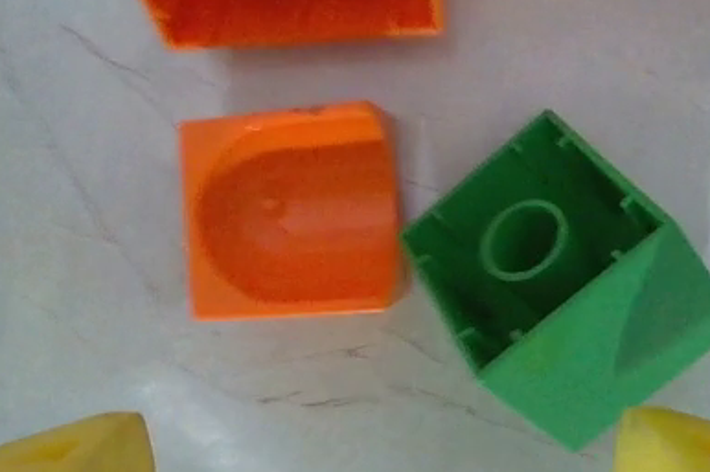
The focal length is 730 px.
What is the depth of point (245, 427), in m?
0.130
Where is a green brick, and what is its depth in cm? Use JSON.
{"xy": [574, 294], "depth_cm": 8.9}
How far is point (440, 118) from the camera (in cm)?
12.4
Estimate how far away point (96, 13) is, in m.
0.139
